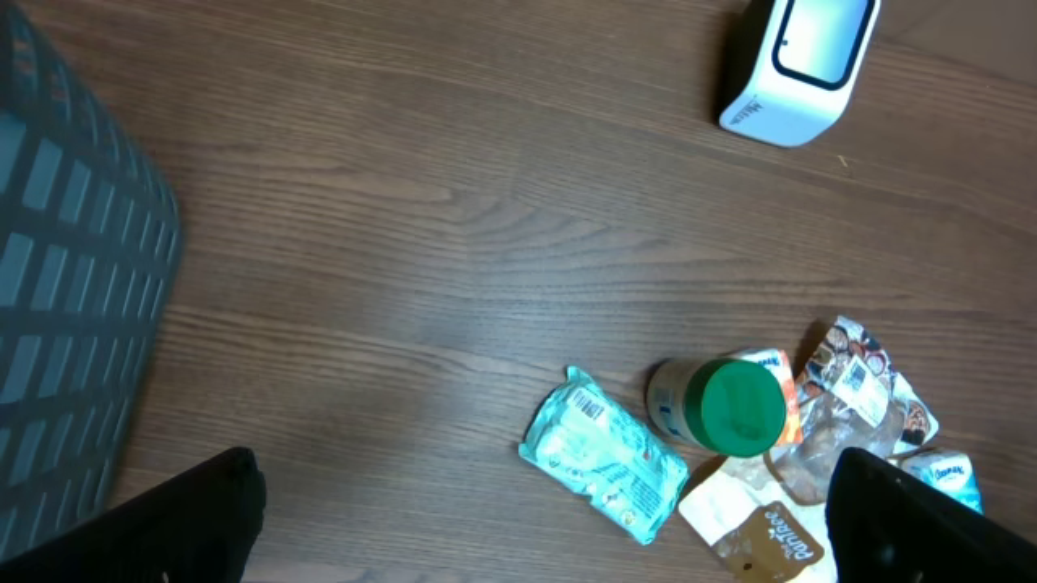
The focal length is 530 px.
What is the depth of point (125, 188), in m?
0.273
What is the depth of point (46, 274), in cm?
22.0
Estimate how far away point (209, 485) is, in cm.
8.1
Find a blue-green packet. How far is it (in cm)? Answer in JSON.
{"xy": [588, 444], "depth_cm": 39.0}
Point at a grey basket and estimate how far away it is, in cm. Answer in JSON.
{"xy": [91, 243], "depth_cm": 24.9}
